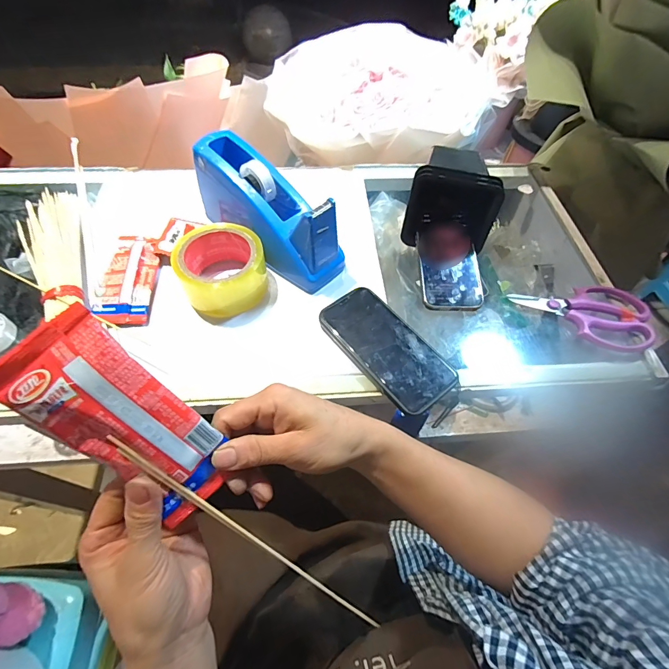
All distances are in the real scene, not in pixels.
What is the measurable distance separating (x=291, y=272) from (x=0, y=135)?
2.340ft

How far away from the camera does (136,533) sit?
8.46 inches

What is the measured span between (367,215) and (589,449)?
0.808m

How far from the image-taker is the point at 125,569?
0.214 metres

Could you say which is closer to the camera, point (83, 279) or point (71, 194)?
point (83, 279)

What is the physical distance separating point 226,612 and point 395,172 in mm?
640

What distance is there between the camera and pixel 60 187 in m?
0.532

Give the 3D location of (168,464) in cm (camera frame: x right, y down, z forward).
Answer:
(-10.0, 7.8, 22.0)

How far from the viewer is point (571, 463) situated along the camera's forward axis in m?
0.918

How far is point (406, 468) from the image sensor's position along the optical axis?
28.0 cm

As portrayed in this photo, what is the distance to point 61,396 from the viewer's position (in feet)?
0.623

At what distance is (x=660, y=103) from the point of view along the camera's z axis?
46.6 centimetres

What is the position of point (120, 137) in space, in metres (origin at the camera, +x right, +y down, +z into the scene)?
(-0.406, -0.373, 0.693)

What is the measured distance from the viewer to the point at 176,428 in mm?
221

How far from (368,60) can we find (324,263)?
720 millimetres

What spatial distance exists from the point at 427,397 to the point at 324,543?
0.281m

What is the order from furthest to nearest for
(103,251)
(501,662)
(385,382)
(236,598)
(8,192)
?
1. (8,192)
2. (103,251)
3. (236,598)
4. (385,382)
5. (501,662)

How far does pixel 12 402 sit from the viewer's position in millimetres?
183

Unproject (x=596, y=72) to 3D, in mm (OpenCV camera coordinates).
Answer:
(365, -365, 510)

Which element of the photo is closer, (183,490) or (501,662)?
(501,662)

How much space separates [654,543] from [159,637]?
3.329ft

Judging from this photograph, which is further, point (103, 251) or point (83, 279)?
point (103, 251)

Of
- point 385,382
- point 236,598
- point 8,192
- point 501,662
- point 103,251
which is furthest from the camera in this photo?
point 8,192
